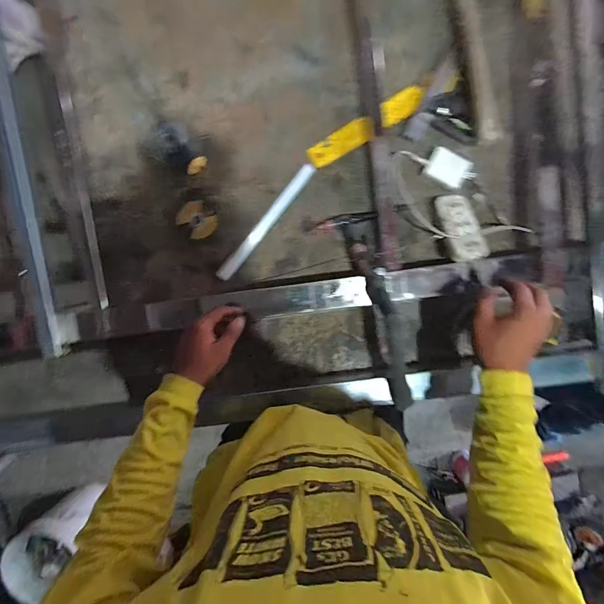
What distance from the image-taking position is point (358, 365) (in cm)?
61.3

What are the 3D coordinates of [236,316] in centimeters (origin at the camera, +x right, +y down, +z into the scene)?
(-10.2, 2.2, 51.5)

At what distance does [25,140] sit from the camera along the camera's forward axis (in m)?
0.523

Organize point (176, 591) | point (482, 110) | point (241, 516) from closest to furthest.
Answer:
point (176, 591)
point (241, 516)
point (482, 110)

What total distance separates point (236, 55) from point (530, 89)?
520 millimetres

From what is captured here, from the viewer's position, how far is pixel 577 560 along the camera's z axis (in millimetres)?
1223

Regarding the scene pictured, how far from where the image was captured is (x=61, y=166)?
54.2 centimetres

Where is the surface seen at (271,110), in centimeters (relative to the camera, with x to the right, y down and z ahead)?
(-5.4, -34.0, 58.2)

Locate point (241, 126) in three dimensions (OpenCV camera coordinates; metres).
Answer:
(-0.108, -0.315, 0.589)

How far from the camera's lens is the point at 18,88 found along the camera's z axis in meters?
0.514

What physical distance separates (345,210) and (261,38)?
1.064 ft

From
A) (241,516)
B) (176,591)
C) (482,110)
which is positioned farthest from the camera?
(482,110)

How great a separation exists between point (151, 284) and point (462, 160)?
0.589 m

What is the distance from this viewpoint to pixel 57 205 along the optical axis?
0.537 m

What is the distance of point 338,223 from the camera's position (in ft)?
1.942

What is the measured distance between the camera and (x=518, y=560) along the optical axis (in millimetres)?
334

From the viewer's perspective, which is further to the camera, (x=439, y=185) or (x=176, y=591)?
(x=439, y=185)

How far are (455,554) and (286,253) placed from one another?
0.471 m

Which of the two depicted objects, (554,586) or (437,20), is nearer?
(554,586)

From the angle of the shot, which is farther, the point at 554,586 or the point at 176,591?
the point at 554,586

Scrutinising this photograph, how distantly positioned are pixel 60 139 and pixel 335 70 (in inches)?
18.74

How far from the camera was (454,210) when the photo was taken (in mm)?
546

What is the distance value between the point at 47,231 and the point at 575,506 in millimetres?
1815
